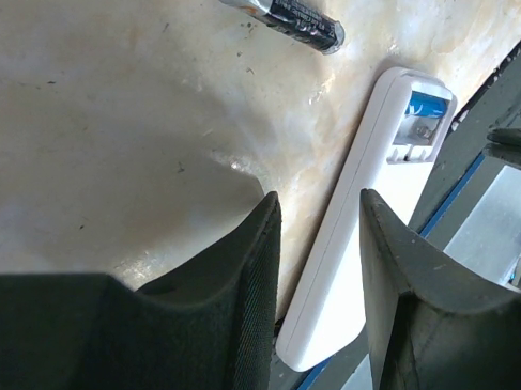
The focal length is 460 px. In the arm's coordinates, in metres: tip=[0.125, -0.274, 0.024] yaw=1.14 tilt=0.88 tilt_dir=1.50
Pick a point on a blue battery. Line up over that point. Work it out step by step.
Blue battery: at (427, 106)
Where the gripper would land: (289, 181)
Offset right in the picture ≈ 0.066 m
Offset up in the picture ≈ 0.006 m
Picture right, in the arm's axes = (cos(yaw), sin(yaw)) = (cos(1.14), sin(1.14)) = (0.418, 0.909)
Picture up, in the arm's axes = (-sin(yaw), cos(yaw)) = (-0.909, 0.418)
Move = offset right * picture right + offset up * picture up = 0.066 * (0.418, 0.909) + 0.006 * (-0.909, 0.418) = (0.022, 0.063) m
Target = tip + move = (0.125, -0.274) + (0.022, 0.063) = (0.147, -0.211) m
Length of the move = sqrt(0.022^2 + 0.063^2) = 0.067 m
Already lined up (within 0.02 m)? 0.067 >= 0.02, so no
